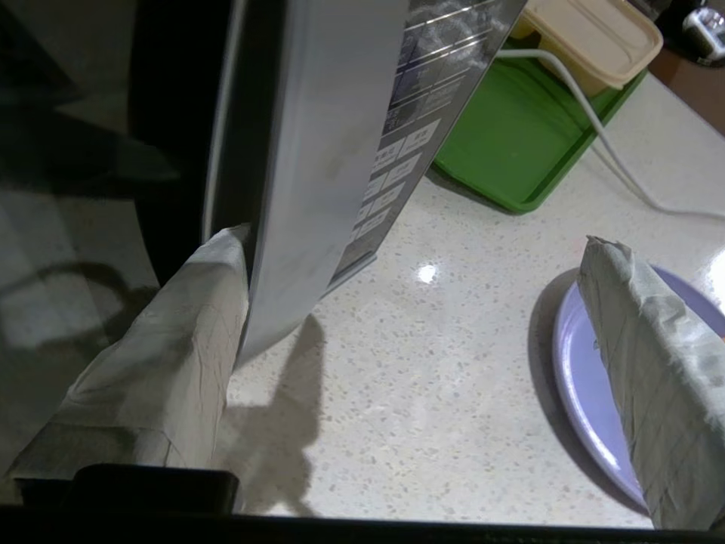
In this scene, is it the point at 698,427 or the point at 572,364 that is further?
the point at 572,364

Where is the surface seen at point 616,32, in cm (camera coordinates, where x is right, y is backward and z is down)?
(27.5, -51.7, -25.9)

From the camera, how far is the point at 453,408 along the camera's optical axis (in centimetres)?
31.1

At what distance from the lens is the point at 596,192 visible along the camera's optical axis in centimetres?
45.3

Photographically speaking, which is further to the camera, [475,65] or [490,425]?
[490,425]

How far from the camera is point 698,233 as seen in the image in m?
0.470

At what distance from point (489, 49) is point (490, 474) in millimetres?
239

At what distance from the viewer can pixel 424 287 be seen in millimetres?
353

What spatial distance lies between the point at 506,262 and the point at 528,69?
0.243 meters

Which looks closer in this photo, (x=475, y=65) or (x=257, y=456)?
(x=475, y=65)

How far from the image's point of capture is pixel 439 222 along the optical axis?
388mm

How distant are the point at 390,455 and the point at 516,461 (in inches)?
3.33

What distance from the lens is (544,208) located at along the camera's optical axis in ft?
1.393

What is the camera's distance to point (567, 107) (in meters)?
0.494

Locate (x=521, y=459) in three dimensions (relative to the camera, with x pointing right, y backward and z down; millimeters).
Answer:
(101, -306, 119)

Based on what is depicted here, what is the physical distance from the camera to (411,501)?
275 mm

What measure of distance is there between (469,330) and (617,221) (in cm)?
20.6

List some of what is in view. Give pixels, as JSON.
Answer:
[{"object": "silver handle strip", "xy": [313, 188]}]
